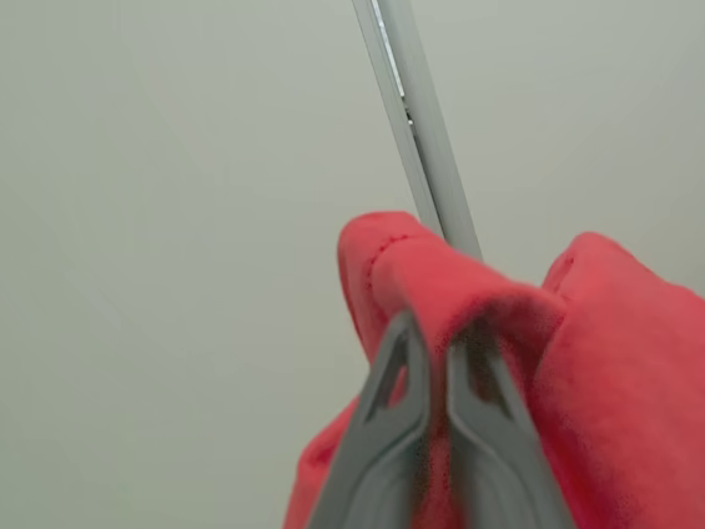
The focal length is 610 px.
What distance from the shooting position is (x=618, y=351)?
0.088 metres

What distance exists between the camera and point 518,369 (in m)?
0.088

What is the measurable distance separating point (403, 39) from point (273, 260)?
1.012 feet

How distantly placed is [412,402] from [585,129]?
88.1 centimetres

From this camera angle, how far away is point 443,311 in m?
0.085

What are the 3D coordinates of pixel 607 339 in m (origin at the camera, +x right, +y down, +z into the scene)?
(0.039, 0.012, 0.089)

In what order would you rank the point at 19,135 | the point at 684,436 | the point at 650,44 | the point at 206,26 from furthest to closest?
the point at 650,44 > the point at 206,26 > the point at 19,135 > the point at 684,436

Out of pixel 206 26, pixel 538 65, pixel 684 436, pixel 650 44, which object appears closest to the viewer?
pixel 684 436

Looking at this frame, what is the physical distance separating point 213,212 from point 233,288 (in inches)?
3.16

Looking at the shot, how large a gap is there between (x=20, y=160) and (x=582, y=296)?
594 millimetres

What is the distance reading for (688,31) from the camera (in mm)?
957

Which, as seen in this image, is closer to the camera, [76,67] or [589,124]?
[76,67]

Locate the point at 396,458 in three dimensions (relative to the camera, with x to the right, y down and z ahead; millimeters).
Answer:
(5, 23, 73)

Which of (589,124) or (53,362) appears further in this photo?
(589,124)

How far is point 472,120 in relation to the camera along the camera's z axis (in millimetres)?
782

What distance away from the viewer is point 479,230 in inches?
31.08

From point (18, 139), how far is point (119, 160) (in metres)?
0.081

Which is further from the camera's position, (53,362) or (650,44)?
(650,44)

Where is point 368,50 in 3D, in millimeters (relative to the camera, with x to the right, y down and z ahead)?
(21, -250, 727)

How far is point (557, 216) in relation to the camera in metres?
0.844

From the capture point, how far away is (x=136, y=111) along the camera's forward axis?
62.5 centimetres

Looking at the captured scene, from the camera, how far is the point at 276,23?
0.682 m

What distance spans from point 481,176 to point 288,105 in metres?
0.263
